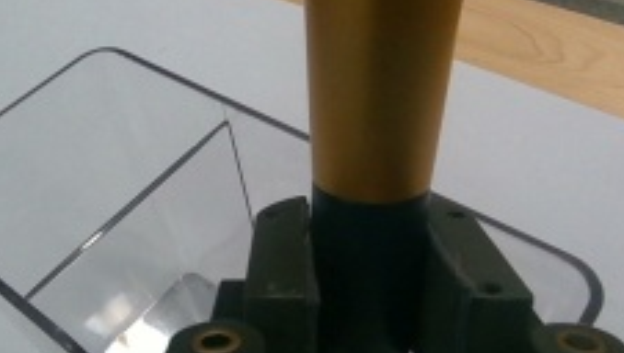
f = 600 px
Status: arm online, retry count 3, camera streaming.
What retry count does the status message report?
3 retries
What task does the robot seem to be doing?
It seems to be moving an object into or out of a clear container.
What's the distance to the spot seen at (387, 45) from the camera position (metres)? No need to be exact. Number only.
0.07
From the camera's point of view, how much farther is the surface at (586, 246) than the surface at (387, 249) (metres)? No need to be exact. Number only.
0.13
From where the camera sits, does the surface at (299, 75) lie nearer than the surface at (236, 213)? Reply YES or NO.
NO.
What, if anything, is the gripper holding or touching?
It appears to be holding an upright, gold-brown cylindrical object with a dark lower part.
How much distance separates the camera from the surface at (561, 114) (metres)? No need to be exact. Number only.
0.27
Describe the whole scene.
Dark gripper jaws close around an upright object with a gold-brown upper part and a dark lower part. Behind and below it is a clear plastic container with a divider, sitting on a pale surface. A strip of light wood shows at the upper right.
